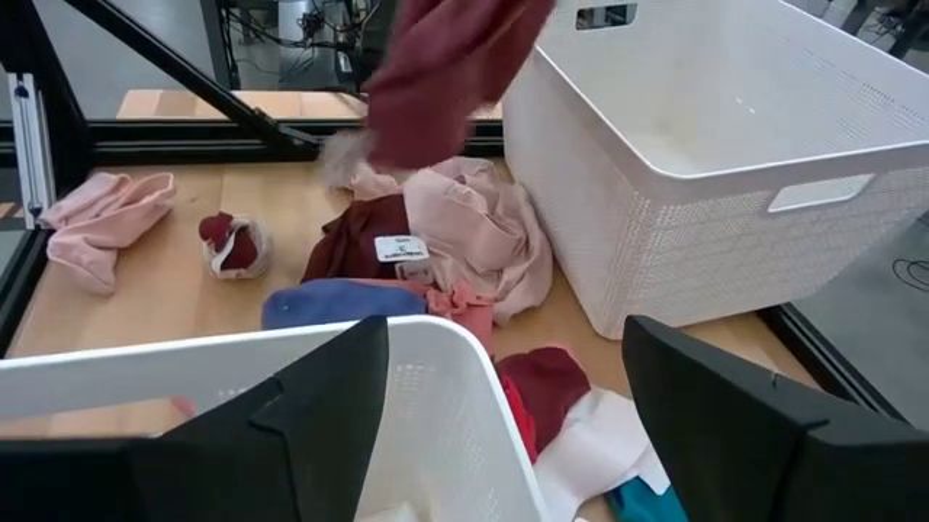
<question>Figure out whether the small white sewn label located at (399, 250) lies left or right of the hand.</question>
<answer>left</answer>
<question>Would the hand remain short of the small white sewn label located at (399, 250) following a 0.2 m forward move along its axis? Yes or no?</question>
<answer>Yes.</answer>
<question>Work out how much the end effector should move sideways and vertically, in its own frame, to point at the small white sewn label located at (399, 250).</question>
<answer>Left by 0.072 m, down by 0.093 m.</answer>
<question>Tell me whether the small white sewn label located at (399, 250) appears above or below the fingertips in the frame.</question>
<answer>Above.</answer>
